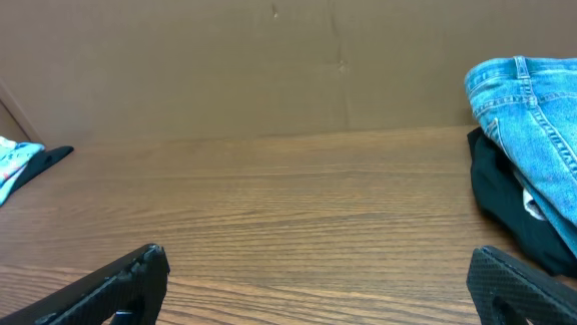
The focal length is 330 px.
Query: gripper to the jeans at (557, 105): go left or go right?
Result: Right.
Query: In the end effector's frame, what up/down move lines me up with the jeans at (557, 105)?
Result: 0.039 m down.
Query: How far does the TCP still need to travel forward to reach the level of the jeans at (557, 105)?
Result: 0.270 m.
